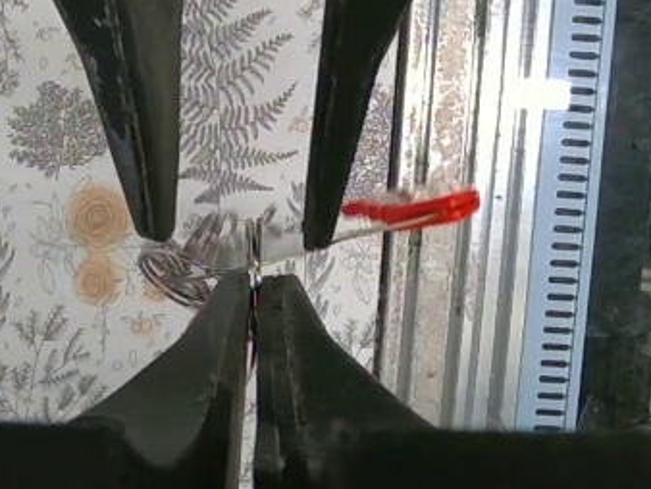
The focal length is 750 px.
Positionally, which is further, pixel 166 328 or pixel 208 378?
pixel 166 328

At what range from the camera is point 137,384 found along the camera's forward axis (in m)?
0.09

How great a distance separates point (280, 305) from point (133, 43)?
1.81 inches

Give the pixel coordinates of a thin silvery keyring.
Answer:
(178,266)

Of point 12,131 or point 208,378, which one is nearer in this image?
point 208,378

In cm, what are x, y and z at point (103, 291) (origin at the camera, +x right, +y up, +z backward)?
(-14.1, -3.0, -46.7)

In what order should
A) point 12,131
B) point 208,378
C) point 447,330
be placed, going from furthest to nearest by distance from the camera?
point 447,330 → point 12,131 → point 208,378

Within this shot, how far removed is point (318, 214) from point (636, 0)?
42.0 cm

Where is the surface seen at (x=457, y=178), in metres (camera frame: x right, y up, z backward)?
(0.082, 0.042, -0.477)

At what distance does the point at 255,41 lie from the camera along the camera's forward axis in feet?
1.49

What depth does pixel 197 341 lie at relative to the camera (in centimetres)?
10.3

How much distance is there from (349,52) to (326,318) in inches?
15.09

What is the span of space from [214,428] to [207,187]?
1.302 feet

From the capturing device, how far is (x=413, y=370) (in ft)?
1.61

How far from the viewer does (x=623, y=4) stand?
47.1cm

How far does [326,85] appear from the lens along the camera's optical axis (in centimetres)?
11.1

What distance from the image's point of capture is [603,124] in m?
0.48

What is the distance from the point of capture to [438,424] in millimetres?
498
